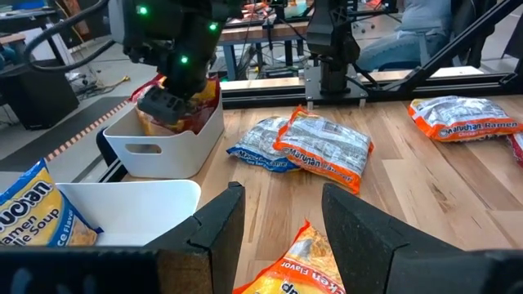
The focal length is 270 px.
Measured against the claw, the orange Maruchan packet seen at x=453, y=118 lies right.
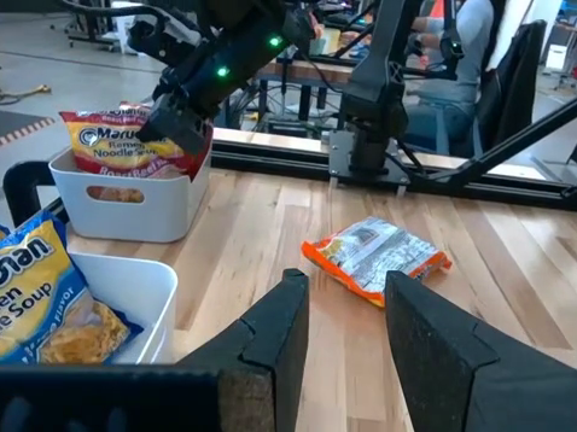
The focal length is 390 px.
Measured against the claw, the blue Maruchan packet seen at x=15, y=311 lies left.
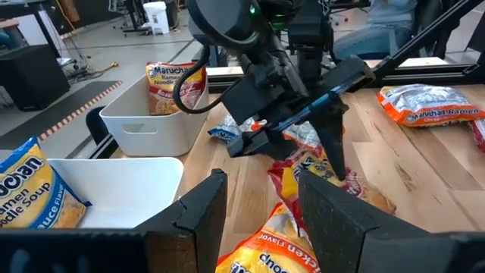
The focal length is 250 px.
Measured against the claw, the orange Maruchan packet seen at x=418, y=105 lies right.
